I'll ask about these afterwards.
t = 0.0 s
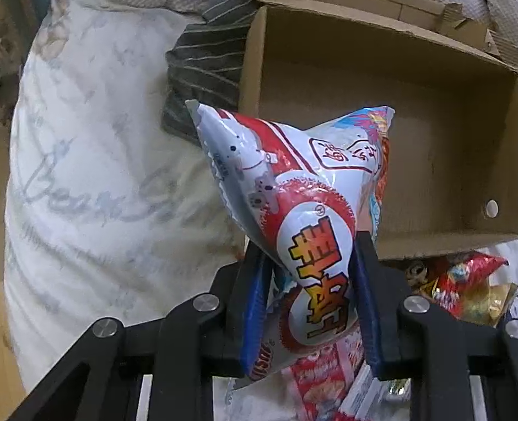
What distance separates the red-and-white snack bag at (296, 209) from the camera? ~0.090 meters
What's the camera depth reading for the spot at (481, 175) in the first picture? ~0.326 meters
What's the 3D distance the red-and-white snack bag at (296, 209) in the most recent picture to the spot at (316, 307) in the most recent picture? ~0.031 meters
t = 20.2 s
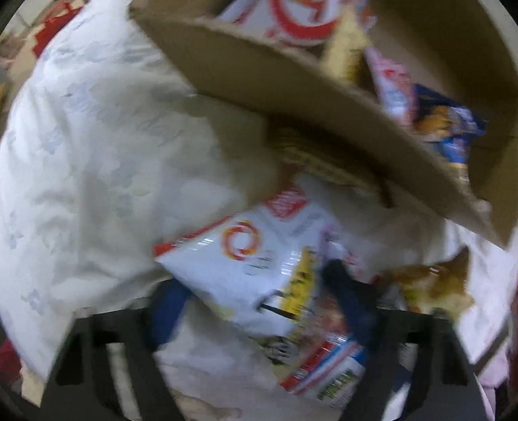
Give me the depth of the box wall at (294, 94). ~0.058 meters
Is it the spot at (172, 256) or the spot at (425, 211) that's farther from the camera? The spot at (425, 211)
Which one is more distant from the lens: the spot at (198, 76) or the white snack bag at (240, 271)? The white snack bag at (240, 271)
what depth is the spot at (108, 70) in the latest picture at ~0.096 meters
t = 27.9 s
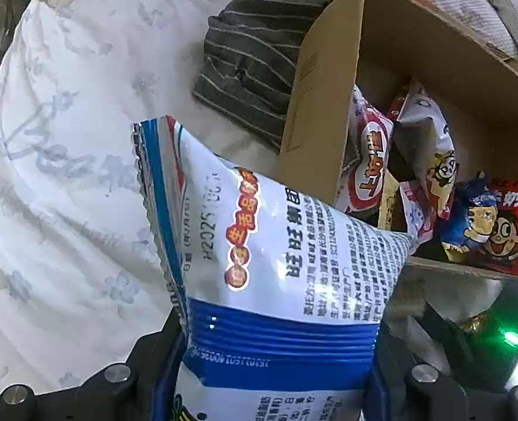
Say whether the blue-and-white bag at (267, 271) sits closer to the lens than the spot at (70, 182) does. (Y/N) Y
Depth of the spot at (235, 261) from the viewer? ~0.072 meters
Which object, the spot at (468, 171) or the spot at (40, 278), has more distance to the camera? The spot at (468, 171)
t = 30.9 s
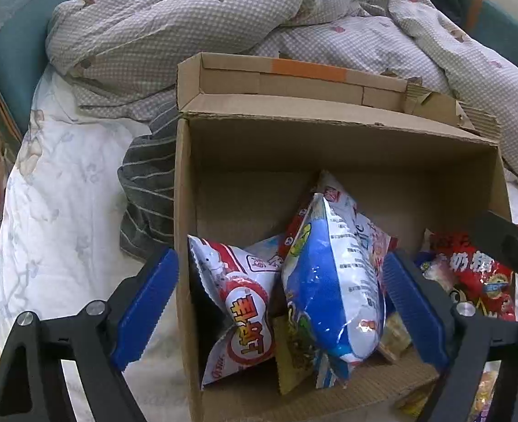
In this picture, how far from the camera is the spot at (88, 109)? ~0.335 meters
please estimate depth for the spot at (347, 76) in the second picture ~0.067 meters
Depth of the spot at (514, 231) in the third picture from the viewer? ~0.279 meters
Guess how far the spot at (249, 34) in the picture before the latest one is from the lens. ~0.281 meters
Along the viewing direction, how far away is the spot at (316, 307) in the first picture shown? ~0.097 meters
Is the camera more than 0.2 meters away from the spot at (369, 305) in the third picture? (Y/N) N
